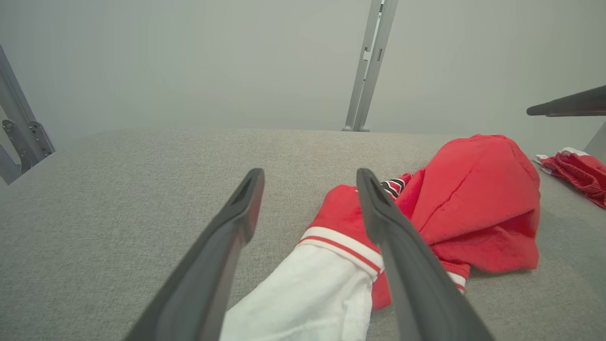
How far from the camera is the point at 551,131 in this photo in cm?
99.5

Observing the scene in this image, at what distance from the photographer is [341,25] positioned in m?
0.654

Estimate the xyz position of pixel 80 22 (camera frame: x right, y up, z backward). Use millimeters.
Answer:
(-560, 353, -545)

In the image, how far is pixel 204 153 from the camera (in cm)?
35.8

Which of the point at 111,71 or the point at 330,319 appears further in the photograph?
the point at 111,71

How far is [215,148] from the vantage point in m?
0.371

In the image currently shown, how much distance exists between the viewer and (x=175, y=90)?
678 millimetres

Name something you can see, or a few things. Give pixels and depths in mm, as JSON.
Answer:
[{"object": "red garment", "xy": [474, 203], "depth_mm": 225}]

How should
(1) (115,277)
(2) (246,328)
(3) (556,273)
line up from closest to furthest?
(2) (246,328) → (1) (115,277) → (3) (556,273)

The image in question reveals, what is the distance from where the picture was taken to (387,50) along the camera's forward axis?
71.4 centimetres

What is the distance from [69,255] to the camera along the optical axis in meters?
0.201

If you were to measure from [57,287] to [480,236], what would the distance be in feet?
1.263

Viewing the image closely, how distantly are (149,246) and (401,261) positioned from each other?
236 mm

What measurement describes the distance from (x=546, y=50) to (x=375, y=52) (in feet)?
2.152

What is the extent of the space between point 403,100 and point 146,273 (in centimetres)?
85.5

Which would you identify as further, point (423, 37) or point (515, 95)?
point (515, 95)

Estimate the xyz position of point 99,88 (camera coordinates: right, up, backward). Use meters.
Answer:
(-0.581, 0.214, -0.637)

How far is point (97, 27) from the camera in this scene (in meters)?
0.557
